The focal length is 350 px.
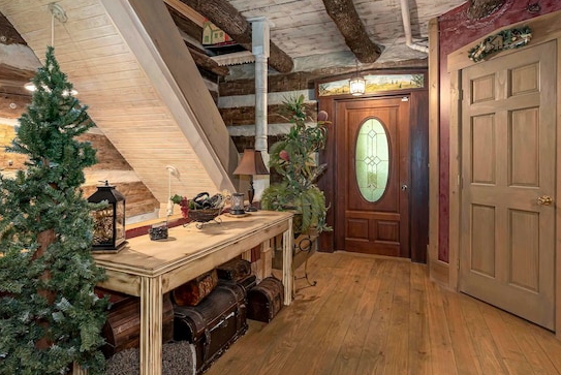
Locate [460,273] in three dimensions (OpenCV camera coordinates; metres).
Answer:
(1.68, 0.80, 3.36)

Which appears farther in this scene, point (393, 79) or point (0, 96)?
point (393, 79)

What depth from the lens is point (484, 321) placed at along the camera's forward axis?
2774mm

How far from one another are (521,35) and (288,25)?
2.07m

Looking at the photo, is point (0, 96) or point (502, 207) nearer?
point (0, 96)

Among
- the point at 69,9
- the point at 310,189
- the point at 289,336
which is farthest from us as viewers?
the point at 310,189

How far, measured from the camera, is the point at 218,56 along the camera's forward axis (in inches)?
172

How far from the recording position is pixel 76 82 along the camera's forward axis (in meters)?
2.51

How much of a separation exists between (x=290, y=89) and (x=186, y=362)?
3.86 m

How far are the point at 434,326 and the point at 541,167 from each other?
4.66 ft

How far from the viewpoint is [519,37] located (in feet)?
9.00

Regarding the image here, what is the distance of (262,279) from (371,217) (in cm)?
213

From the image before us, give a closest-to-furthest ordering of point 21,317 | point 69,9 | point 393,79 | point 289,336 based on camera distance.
point 21,317
point 69,9
point 289,336
point 393,79

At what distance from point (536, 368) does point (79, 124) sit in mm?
2796

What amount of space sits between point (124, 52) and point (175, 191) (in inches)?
61.4

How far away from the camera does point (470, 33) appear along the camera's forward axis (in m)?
3.24

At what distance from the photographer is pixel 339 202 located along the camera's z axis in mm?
4770

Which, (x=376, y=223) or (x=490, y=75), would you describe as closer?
(x=490, y=75)

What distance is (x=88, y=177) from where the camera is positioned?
2.82m

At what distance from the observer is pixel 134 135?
114 inches

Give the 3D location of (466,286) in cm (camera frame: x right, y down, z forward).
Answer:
(171, 91, 329)

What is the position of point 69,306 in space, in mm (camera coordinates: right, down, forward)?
(-800, 451, 1312)

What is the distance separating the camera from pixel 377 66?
4.43 metres
